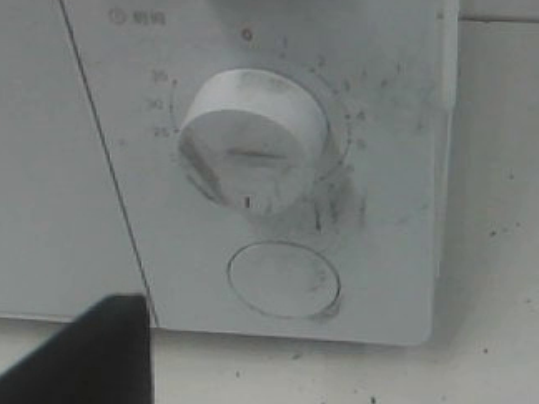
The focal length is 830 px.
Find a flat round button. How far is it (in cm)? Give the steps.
Position in the image: (281, 280)
Endpoints: (228, 280), (338, 280)
Span in pixels = 338 - 228 = 110 px
Real span ~ 3.6 cm
Depth = focal length * real span / span in pixels = 830 * 3.6 / 110 = 27.2 cm
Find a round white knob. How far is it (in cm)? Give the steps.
Position in the image: (253, 140)
Endpoints: (189, 112), (318, 169)
Span in pixels = sqrt((318 - 189)**2 + (169 - 112)**2) = 141 px
Real span ~ 3.5 cm
Depth = focal length * real span / span in pixels = 830 * 3.5 / 141 = 20.6 cm
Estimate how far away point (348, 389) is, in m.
0.28
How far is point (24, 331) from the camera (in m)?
0.31
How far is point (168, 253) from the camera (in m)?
0.26
